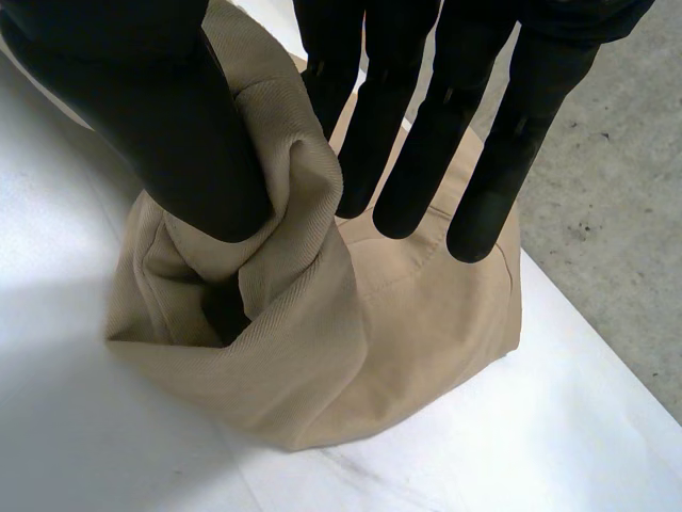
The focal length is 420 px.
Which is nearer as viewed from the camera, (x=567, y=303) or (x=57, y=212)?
(x=57, y=212)

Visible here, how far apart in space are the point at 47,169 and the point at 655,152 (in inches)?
23.36

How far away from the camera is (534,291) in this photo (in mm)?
483

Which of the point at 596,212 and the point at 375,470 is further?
the point at 596,212

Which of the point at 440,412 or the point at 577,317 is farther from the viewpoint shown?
the point at 577,317

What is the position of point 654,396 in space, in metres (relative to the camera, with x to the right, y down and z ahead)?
(0.390, 0.177, 0.511)

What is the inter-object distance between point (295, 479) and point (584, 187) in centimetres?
53.8

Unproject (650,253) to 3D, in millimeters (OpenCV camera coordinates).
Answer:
(378, 1, 501)

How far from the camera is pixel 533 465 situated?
23.7 cm

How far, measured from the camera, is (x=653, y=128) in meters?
0.488

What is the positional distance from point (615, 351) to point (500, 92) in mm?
375

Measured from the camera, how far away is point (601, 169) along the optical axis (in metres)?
0.522

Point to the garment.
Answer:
[309, 245]

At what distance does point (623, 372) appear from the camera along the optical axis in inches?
19.47

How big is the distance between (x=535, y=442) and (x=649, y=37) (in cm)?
49.5

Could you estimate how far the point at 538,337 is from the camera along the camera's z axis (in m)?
0.384

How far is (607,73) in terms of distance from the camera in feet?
1.670

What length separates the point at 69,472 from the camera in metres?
0.108
